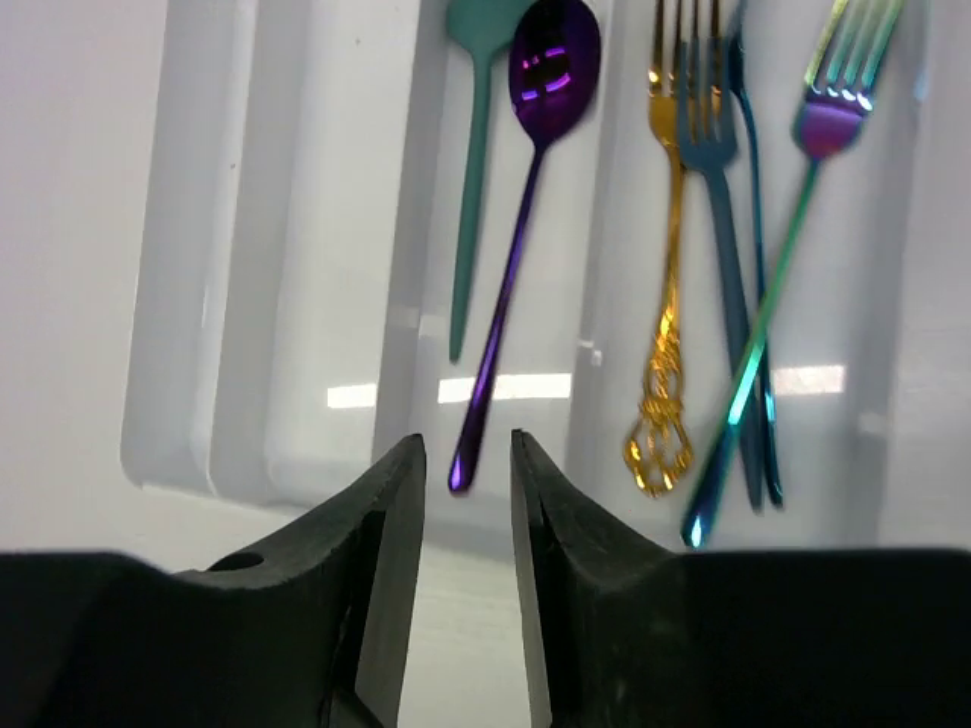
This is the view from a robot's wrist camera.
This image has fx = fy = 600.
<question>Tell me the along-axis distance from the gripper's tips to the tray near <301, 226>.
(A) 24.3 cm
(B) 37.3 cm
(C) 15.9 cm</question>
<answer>(C) 15.9 cm</answer>
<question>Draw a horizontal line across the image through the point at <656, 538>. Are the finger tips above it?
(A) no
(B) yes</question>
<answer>(B) yes</answer>
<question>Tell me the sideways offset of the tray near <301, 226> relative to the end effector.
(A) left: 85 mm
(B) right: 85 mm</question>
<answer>(A) left: 85 mm</answer>
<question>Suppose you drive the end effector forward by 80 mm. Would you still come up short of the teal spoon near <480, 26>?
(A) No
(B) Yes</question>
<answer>(B) Yes</answer>
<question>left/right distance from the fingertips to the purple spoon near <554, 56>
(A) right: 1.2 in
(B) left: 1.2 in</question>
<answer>(A) right: 1.2 in</answer>
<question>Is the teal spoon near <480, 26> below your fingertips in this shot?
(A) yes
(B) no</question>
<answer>(B) no</answer>
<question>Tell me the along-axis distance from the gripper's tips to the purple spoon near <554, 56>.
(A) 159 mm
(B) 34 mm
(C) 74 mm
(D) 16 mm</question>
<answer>(A) 159 mm</answer>
